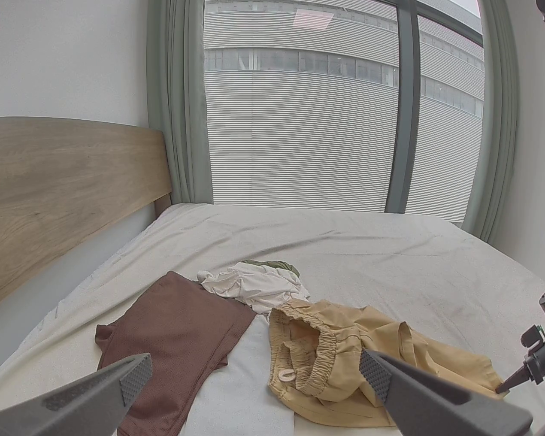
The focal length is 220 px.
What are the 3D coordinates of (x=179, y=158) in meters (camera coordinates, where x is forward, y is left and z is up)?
(1.276, 0.557, 0.375)

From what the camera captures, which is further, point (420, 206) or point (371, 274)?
point (420, 206)

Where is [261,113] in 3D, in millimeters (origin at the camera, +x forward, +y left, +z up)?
(1395, 65, 679)

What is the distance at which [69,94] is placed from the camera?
0.521 meters

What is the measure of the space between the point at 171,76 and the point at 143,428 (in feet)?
4.932

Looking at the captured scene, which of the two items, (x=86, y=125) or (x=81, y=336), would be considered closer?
(x=81, y=336)

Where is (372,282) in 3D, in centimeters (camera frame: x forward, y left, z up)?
(63.1, -30.6, -18.9)

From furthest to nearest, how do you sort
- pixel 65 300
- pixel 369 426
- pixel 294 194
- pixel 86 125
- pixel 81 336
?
pixel 294 194 → pixel 86 125 → pixel 65 300 → pixel 81 336 → pixel 369 426

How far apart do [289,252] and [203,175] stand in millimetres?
841

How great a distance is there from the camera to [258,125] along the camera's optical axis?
1413mm

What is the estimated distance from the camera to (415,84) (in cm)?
128.2

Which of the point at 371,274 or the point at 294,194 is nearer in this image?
the point at 371,274

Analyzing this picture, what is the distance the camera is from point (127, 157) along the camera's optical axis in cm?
84.9

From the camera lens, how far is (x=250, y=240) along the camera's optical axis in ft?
2.831

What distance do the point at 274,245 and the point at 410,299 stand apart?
1.609 feet

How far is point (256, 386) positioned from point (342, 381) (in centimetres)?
13.6

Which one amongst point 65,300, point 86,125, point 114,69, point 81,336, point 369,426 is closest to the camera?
point 369,426

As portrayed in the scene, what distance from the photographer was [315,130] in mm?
1453

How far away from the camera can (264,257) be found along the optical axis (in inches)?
29.19

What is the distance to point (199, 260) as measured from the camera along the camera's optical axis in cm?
69.1

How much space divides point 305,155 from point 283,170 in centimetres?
17.9

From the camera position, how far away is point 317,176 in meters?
1.528

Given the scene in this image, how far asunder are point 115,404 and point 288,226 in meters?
1.023
